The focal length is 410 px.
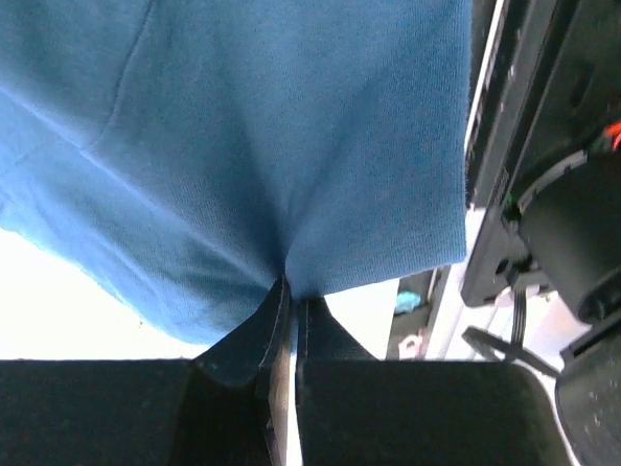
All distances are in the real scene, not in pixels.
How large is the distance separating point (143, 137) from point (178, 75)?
0.079 ft

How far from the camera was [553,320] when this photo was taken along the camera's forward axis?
0.329 meters

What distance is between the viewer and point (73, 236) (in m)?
0.167

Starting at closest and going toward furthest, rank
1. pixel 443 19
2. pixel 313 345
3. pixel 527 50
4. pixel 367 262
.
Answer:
pixel 313 345, pixel 443 19, pixel 367 262, pixel 527 50

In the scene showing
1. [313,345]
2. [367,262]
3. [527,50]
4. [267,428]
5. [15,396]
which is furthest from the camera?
[527,50]

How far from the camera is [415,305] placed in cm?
29.6

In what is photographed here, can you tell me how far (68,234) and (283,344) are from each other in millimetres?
123

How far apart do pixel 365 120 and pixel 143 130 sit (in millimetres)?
74

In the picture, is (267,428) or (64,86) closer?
(267,428)

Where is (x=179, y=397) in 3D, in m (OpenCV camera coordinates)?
(-0.011, 0.014, 0.034)

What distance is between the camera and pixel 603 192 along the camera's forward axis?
16.0 cm

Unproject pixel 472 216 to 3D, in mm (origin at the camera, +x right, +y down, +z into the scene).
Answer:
(89, -9, 223)

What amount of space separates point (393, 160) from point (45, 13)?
10.7 centimetres

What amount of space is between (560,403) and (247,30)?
0.531 feet

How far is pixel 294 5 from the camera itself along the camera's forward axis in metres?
0.115

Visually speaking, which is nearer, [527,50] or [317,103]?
[317,103]

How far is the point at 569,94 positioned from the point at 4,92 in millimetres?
205

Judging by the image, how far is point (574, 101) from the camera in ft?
0.548

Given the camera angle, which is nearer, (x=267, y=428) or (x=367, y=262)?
(x=267, y=428)

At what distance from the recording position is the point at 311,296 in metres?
0.124

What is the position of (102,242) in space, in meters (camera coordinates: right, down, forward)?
(-0.084, 0.004, 0.167)

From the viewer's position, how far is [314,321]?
0.333 ft

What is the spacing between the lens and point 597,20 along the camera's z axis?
14.3cm
